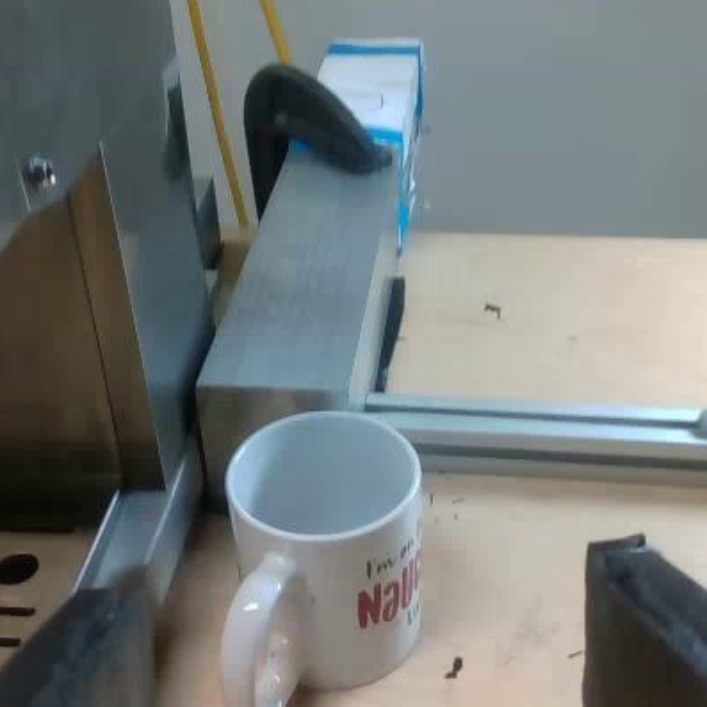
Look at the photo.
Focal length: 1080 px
How much jaw opening does the white mug require? A rough figure will do. Tell me briefly. -> The width of the white mug is 0.07 m.
The white mug or the blue-and-white box, which one's closer? Answer in a sentence. -> Of the blue-and-white box and the white mug, the camera is closer to the white mug.
How long do you think the white mug is? A rough figure will do. Answer in a sentence. -> The maximum extent of the white mug is roughly 0.12 m.
Report the depth value at the black clamp. A rough figure will do. Answer in a sentence. -> The black clamp has a depth from the camera of 0.72 m.
What's the straight distance from the black clamp at (307, 123) over to the white mug at (332, 568)? A rough figure will do. Answer in a sentence. -> As the crow flies, the black clamp to the white mug is 0.38 m.
